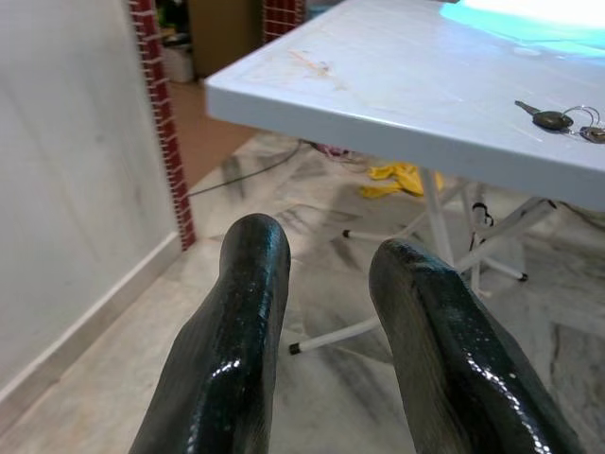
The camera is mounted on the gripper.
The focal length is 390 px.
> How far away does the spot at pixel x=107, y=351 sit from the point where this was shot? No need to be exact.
95 cm.
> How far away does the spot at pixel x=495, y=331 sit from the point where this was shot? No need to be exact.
6 cm.
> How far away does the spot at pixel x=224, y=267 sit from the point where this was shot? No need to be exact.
8 cm.
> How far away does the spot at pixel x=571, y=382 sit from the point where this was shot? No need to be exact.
96 cm.
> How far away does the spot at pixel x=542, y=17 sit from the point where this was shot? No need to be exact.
86 cm.
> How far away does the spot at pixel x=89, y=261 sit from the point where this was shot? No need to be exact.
90 cm.
